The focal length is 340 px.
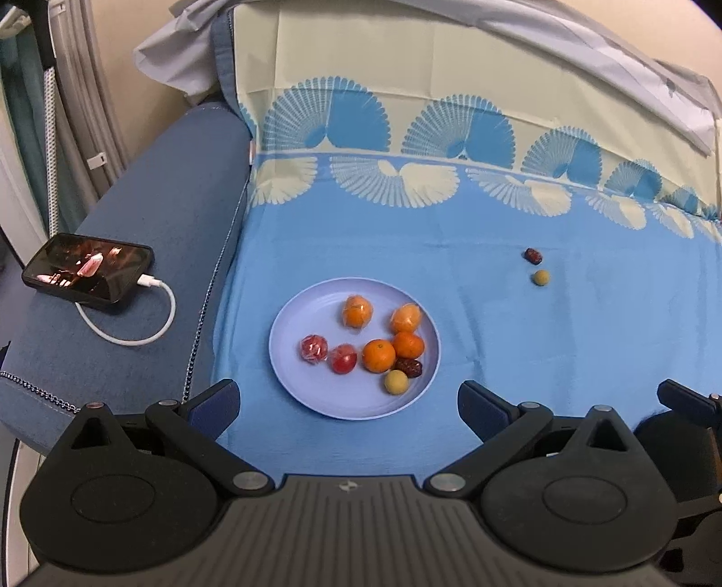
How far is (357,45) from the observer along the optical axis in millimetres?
522

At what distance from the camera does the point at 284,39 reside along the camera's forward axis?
0.505 m

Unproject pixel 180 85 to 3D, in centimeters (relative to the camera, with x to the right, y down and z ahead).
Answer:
(-36.9, -46.5, 54.1)

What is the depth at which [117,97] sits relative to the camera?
672 millimetres

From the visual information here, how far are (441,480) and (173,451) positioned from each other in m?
0.065

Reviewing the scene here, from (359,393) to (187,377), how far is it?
0.621 feet

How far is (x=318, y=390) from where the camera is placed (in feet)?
1.199

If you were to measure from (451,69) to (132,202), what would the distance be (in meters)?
0.638

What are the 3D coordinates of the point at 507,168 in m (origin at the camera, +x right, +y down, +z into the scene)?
(0.376, -0.319, 0.700)

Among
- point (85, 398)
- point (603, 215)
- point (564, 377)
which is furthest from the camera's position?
point (603, 215)

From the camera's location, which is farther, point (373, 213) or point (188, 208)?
point (373, 213)

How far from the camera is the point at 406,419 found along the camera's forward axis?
1.147 ft

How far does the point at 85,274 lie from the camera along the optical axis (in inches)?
9.56

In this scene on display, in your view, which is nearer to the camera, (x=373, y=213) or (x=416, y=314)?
(x=416, y=314)

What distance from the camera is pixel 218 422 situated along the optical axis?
113 millimetres

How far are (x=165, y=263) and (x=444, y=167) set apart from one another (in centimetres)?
60.4

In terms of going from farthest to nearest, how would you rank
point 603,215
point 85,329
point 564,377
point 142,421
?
1. point 603,215
2. point 564,377
3. point 85,329
4. point 142,421

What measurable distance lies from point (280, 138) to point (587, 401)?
0.704 m

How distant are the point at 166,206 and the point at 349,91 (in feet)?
1.431

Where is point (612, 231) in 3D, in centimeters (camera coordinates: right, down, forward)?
(61.1, -16.3, 59.8)

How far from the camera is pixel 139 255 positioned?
0.271 meters

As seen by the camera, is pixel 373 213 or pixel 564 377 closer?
pixel 564 377

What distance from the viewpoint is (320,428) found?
33.8 cm
